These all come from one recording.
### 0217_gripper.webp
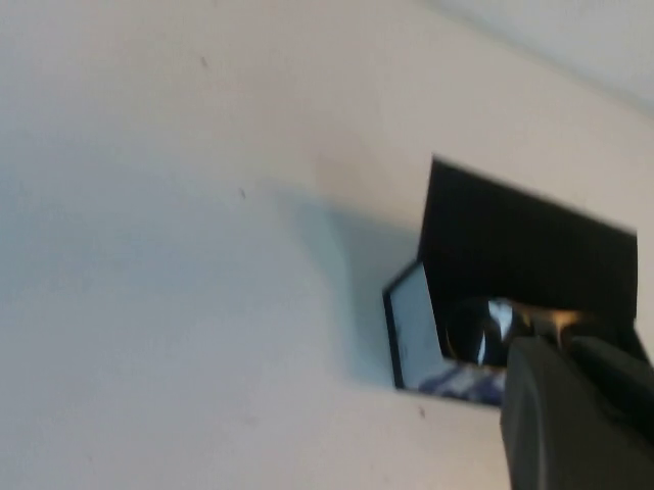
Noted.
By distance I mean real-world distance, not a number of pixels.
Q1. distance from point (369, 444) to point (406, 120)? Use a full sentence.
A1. The Euclidean distance from point (369, 444) to point (406, 120) measures 292 millimetres.

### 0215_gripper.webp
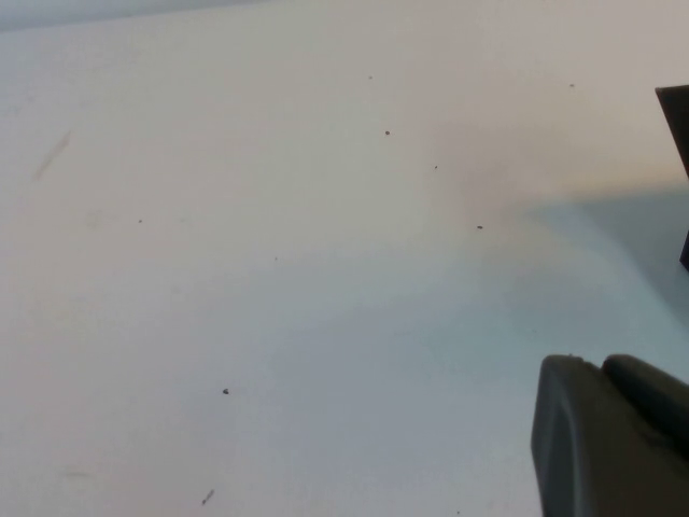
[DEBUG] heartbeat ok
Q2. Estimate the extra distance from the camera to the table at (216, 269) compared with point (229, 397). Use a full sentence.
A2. The range offset of the table at (216, 269) beyond point (229, 397) is 69 millimetres.

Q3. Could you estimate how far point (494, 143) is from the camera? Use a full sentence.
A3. Relative to the camera, point (494, 143) sits at a depth of 439 millimetres.

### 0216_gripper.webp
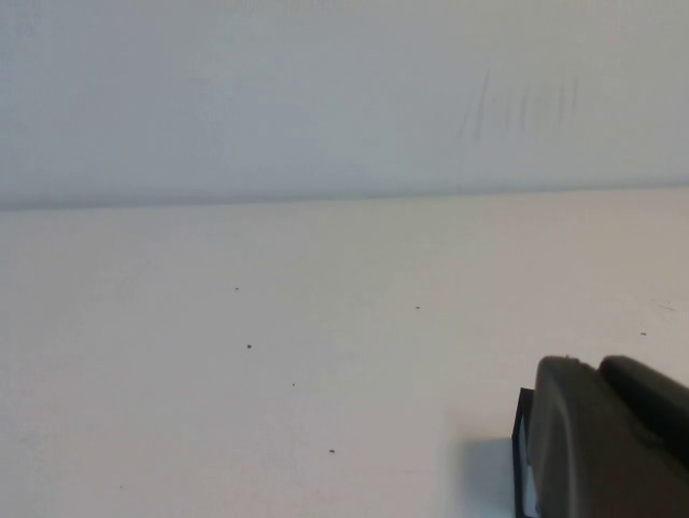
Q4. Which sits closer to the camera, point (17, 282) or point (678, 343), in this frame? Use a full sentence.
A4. Comparing point (17, 282) with point (678, 343), the nearer to the camera is point (678, 343).

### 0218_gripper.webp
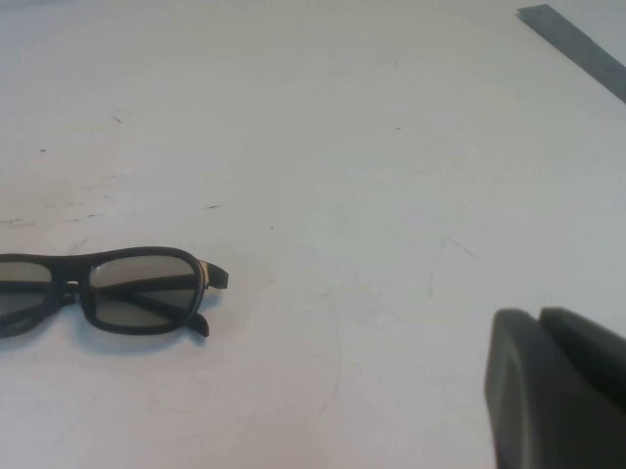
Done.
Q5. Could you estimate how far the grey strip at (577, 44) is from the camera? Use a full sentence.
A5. The grey strip at (577, 44) lies at roughly 512 millimetres from the camera.

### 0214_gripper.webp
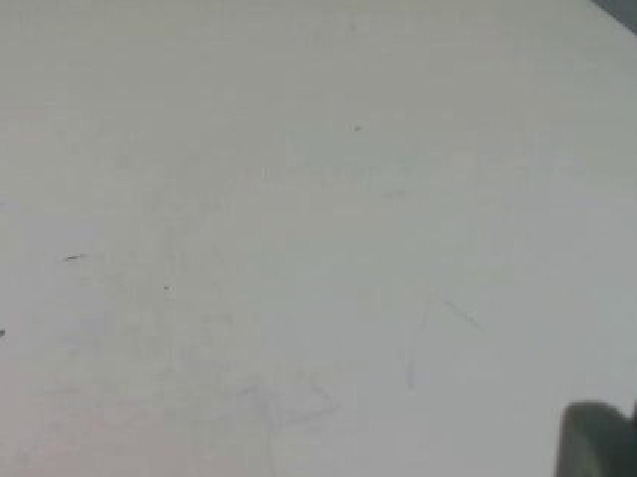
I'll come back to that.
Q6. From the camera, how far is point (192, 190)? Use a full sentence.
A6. The range from the camera to point (192, 190) is 406 millimetres.

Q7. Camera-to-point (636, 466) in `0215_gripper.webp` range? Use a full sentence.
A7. The camera's distance to point (636, 466) in `0215_gripper.webp` comes out to 79 millimetres.

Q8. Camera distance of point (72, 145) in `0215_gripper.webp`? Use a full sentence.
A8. Point (72, 145) in `0215_gripper.webp` sits 513 millimetres from the camera.

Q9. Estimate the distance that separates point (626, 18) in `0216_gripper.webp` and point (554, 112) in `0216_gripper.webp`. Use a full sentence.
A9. Measured point to point, point (626, 18) in `0216_gripper.webp` and point (554, 112) in `0216_gripper.webp` are 104 millimetres apart.

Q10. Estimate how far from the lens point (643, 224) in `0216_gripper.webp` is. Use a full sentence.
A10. Point (643, 224) in `0216_gripper.webp` appears at a camera distance of 668 millimetres.

